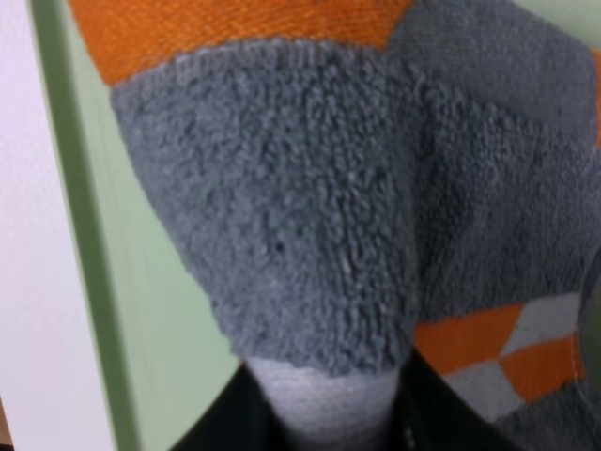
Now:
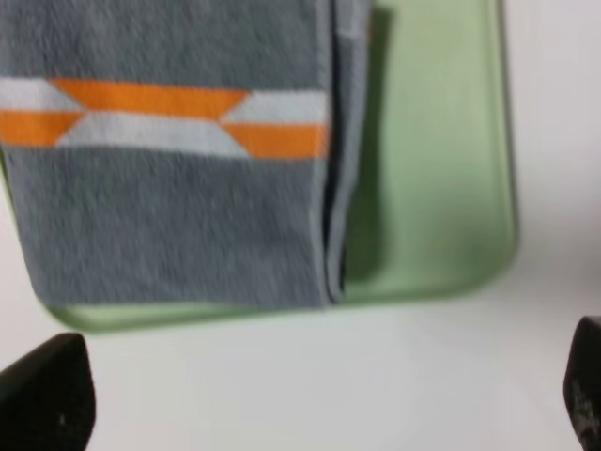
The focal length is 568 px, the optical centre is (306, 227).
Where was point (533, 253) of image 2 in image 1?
out of view
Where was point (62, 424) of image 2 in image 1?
on the gripper
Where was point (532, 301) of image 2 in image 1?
out of view
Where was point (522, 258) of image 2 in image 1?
out of view
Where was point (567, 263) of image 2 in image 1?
out of view
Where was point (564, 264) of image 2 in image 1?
out of view
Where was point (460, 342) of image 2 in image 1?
out of view
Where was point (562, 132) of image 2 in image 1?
out of view
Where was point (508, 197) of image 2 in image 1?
out of view
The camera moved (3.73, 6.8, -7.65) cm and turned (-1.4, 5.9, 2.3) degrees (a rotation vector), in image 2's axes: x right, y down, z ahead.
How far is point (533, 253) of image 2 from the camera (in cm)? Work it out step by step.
Same point in image 1: out of view, so can't triangulate
Depth ≈ 28.4 cm
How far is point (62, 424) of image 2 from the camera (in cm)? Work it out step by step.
Same point in image 1: it moves with the camera, so can't triangulate
Depth ≈ 8.6 cm
